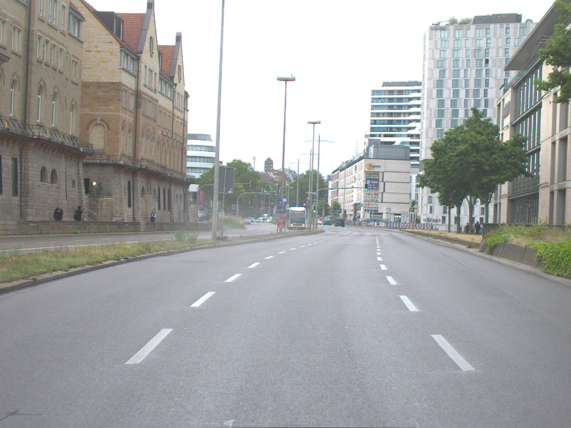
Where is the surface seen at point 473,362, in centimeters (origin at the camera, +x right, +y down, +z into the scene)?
(179, 140, 1163)

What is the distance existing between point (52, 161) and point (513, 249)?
49.3 metres

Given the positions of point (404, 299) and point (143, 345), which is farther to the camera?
point (404, 299)

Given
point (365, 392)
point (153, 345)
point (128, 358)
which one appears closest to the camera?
point (365, 392)

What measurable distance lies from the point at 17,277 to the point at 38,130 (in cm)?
5934

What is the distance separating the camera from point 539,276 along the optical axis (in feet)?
86.7

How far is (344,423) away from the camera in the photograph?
839cm

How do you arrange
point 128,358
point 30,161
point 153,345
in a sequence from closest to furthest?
point 128,358 < point 153,345 < point 30,161

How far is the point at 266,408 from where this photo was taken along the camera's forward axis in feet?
29.2

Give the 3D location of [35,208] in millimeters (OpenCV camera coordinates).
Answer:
(-15734, -342, 77390)

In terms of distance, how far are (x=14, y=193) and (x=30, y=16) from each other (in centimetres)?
1138

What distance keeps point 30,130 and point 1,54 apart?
7737 millimetres

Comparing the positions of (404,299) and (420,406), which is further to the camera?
(404,299)

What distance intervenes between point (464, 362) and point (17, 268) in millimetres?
12921

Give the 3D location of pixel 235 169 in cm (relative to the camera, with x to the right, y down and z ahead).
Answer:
(-241, -215, 5898)

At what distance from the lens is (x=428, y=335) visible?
13734 mm

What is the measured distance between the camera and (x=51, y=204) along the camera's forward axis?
7977cm

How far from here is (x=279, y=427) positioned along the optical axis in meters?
8.29

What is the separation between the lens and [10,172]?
241 ft

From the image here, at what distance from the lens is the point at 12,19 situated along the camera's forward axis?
73.1 metres

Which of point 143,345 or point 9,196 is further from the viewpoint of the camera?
point 9,196

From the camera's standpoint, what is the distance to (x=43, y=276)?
69.3 ft

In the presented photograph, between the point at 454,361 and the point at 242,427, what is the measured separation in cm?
372
